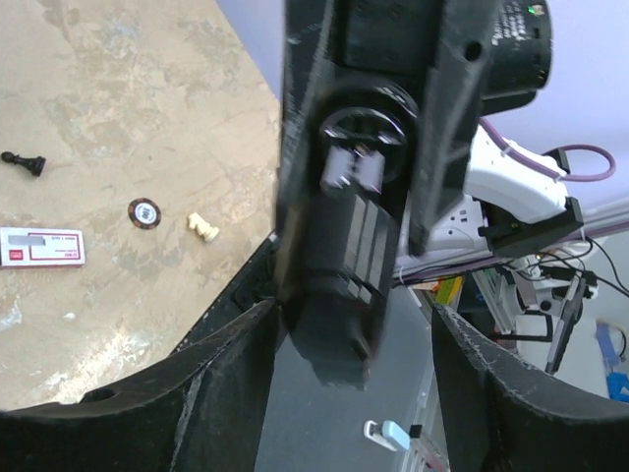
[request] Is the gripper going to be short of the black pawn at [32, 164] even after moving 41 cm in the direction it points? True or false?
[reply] False
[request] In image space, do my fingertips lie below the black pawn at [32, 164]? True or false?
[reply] True
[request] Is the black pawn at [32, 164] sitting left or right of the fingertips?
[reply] Left
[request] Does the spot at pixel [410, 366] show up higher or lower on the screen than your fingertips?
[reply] Lower
